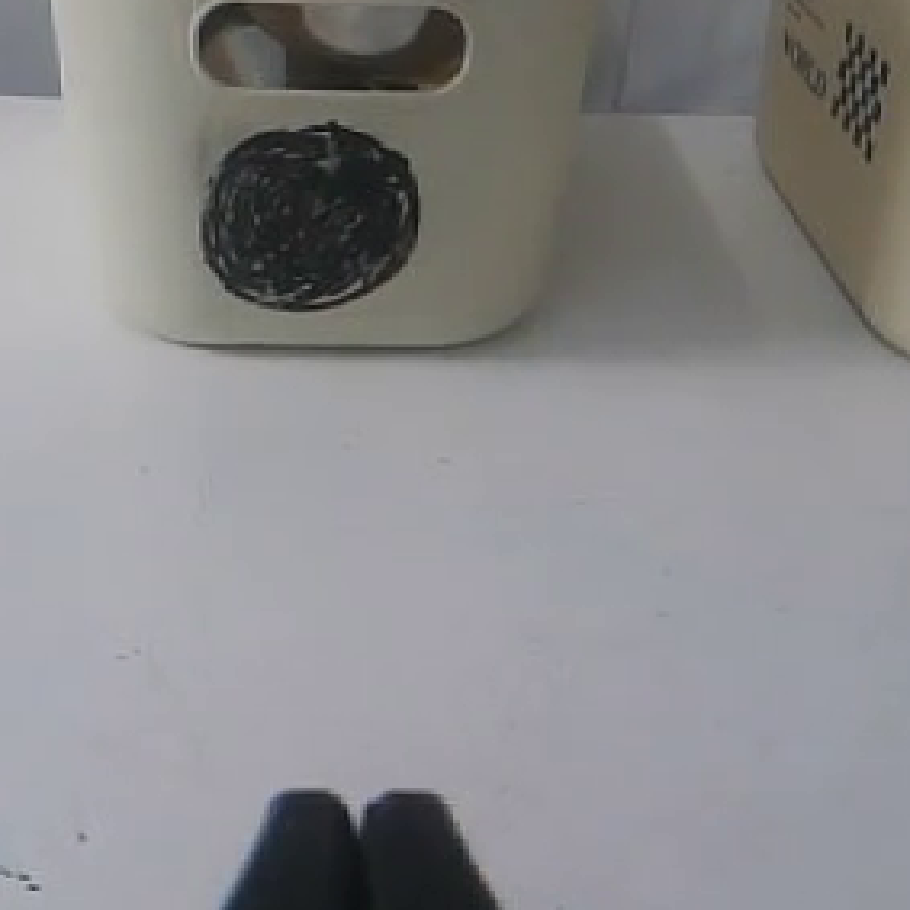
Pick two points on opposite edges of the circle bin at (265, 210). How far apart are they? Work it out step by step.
True span: about 15.6 cm
Edge pixels: (62, 65), (586, 65)
Span in pixels = 586 - 62 = 524 px
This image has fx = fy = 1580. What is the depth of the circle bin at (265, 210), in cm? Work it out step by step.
Distance = focal length * true span / span in pixels = 1580 * 15.6 / 524 = 47.0 cm
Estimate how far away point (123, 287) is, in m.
0.51
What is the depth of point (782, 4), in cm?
60.8
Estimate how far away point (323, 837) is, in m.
0.11
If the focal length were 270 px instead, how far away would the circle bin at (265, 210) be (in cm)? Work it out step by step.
Distance = focal length * true span / span in pixels = 270 * 15.6 / 524 = 8.0 cm
